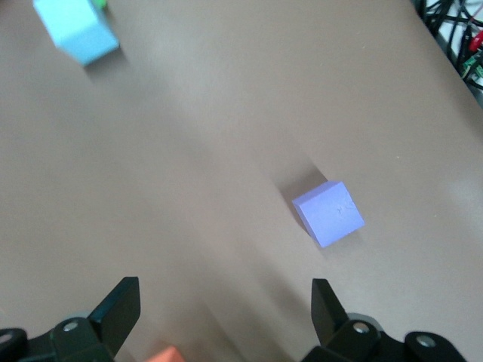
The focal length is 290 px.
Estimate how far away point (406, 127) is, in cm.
41.2
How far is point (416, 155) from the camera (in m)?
0.413
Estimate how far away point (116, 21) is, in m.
0.407
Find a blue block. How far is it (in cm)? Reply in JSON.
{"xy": [329, 214], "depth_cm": 35.4}
